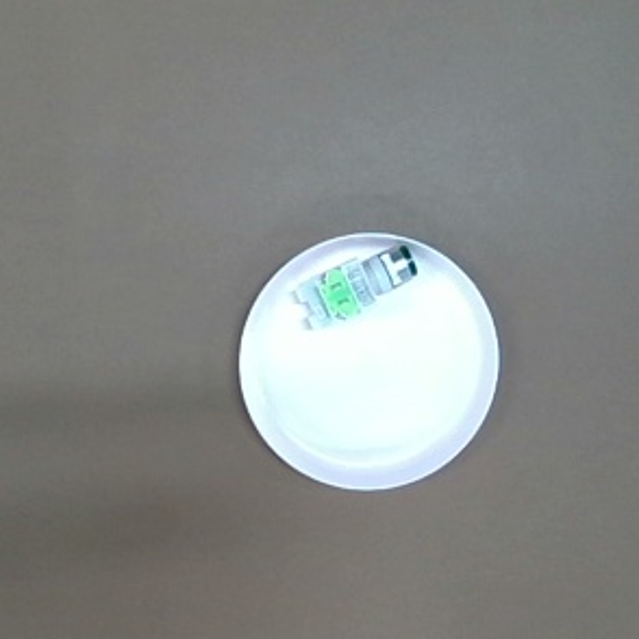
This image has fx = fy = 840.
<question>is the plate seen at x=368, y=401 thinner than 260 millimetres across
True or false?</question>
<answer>true</answer>
